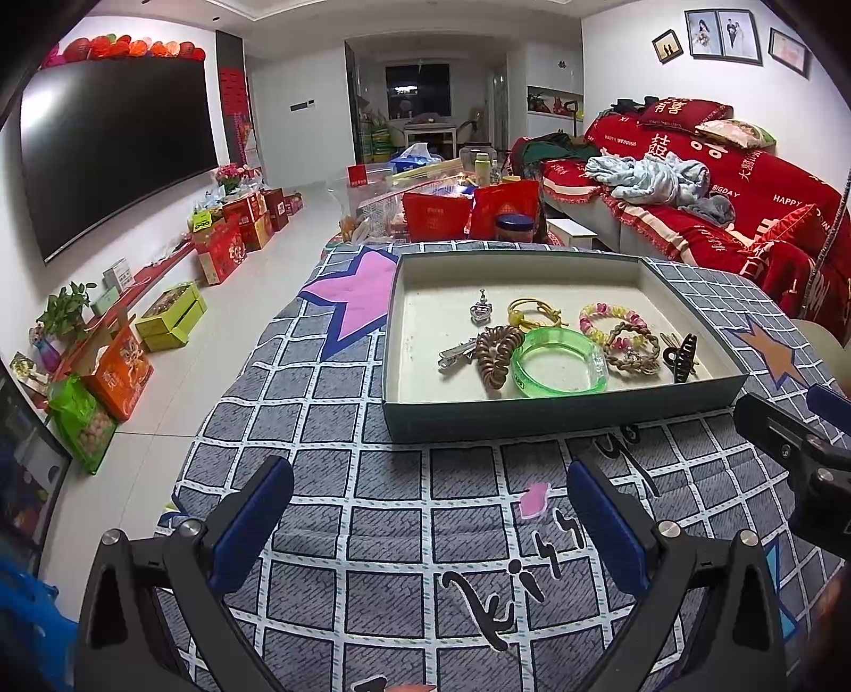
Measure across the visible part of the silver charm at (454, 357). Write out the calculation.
True span: about 3.0 cm
Opposite edges: (438, 365), (473, 349)
Apparent span = sqrt((473 - 438)^2 + (365 - 349)^2) = 38 px
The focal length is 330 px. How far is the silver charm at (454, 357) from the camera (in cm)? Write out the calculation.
Distance = focal length * true span / apparent span = 330 * 3.0 / 38 = 26.1 cm
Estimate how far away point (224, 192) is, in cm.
204.1
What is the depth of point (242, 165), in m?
2.45
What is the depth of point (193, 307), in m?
1.39
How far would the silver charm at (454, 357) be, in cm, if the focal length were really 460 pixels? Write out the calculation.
Distance = focal length * true span / apparent span = 460 * 3.0 / 38 = 36.3 cm
